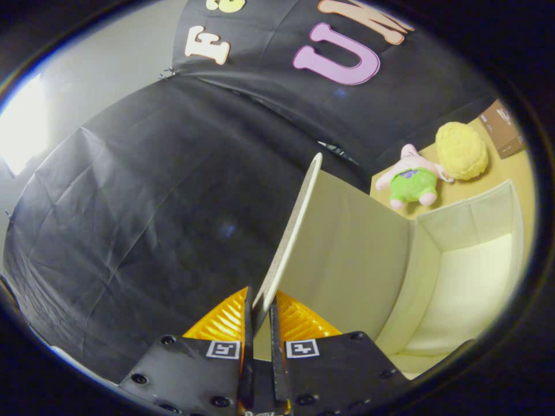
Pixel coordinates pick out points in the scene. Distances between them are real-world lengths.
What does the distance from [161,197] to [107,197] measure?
0.718ft

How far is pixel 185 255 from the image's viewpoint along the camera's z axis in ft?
1.615

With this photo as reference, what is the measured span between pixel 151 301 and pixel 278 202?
55.7 centimetres

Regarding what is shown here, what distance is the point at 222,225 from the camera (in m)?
0.556

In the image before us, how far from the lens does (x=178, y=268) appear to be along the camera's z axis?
1.553 ft

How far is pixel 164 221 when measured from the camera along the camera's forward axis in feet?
1.651

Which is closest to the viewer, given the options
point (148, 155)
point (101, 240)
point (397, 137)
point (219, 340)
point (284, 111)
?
point (219, 340)

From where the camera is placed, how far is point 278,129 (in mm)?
758

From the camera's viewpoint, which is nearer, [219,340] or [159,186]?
[219,340]

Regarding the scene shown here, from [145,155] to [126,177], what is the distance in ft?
0.379

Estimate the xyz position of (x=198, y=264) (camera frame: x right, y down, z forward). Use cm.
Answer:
(-22.8, 19.0, 49.5)

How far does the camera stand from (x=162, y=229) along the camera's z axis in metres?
0.493

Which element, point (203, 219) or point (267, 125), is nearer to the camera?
point (203, 219)

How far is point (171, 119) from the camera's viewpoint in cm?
61.8

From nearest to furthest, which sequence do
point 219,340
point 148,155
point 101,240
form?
1. point 219,340
2. point 101,240
3. point 148,155

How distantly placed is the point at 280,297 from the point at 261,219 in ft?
1.575

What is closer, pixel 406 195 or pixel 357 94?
pixel 406 195

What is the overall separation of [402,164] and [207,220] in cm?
59.5

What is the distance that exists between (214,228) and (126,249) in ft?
0.984

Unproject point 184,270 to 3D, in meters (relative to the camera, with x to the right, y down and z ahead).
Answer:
(-0.268, 0.207, 0.477)

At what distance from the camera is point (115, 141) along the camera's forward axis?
509 mm

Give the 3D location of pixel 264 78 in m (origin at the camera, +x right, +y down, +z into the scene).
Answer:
(-0.044, -0.692, 0.679)

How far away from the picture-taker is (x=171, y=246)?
0.488 m
